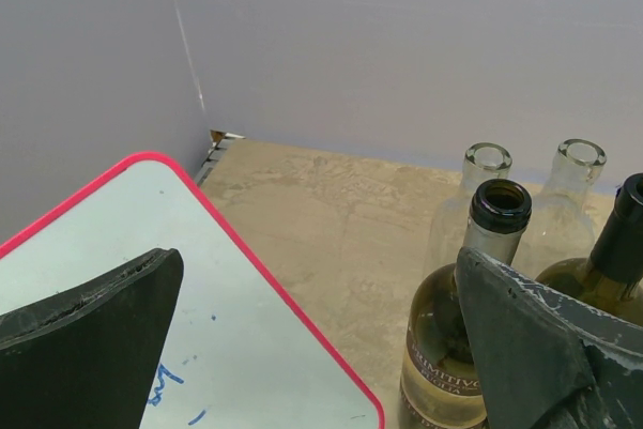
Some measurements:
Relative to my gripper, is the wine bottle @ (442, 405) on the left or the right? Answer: Right, as far as I can tell.
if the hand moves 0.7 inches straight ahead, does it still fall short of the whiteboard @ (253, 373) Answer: yep
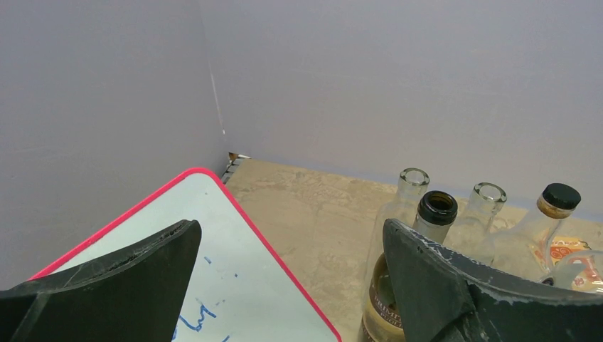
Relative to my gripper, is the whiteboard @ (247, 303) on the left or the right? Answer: Left, as far as I can tell.
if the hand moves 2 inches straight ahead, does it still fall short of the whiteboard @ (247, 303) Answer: nope
